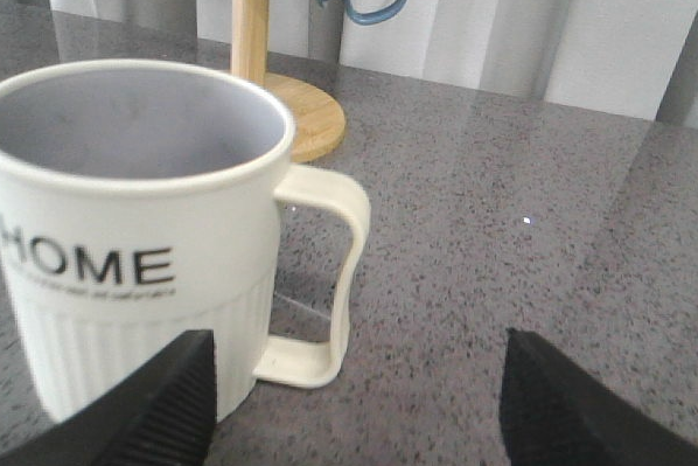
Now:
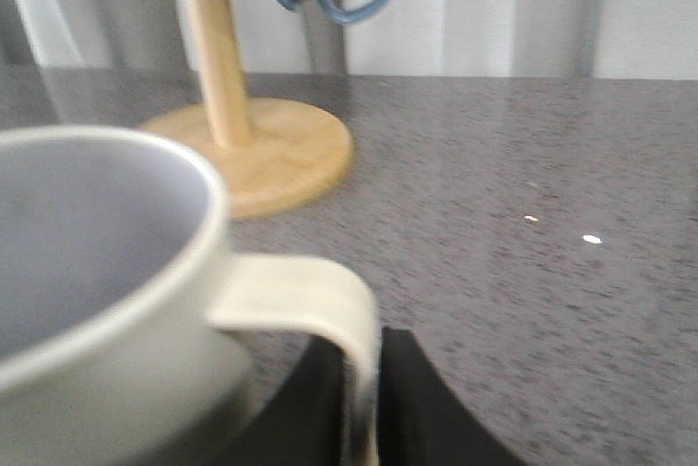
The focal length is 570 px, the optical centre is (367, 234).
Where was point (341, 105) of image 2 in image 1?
[335, 90]
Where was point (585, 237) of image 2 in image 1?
[522, 218]
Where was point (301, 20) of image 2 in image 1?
[307, 12]
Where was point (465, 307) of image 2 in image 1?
[428, 254]
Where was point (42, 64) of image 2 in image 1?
[58, 10]
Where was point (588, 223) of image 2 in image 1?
[526, 209]
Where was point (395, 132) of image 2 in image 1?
[380, 119]
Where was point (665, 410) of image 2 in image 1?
[561, 333]
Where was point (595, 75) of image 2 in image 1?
[546, 99]
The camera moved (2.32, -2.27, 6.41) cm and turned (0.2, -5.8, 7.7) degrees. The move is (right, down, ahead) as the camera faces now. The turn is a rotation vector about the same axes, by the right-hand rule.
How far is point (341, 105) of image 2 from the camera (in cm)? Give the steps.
In image 1: (335, 90)
Lens distortion: small
Corrected for the turn = (335, 90) rotated by (-0.2, 5.8, -7.7) degrees = (374, 94)
Shift in x = 374 - 341 = 33 px
Pixels from centre = 374 - 367 = 7 px
Depth = (focal length * move right - pixels from centre * move ahead) / shift = (570 * 2.32 - 7 * 6.41) / 33 = (1322.4 - 44.87) / 33 = 1277.53 / 33 = 38.7 cm
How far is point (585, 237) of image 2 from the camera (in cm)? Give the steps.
In image 1: (522, 218)
Lens distortion: small
Corrected for the turn = (522, 218) rotated by (-0.2, 5.8, -7.7) degrees = (582, 194)
Shift in y = 194 - 237 = -43 px
Pixels from centre = 194 - 234 = -40 px
Depth = (focal length * move down - pixels from centre * move ahead) / shift = (570 * (-2.27) - (-40) * 6.41) / (-43) = (-1293.9 - (-256.4)) / (-43) = -1037.5 / (-43) = 24.1 cm
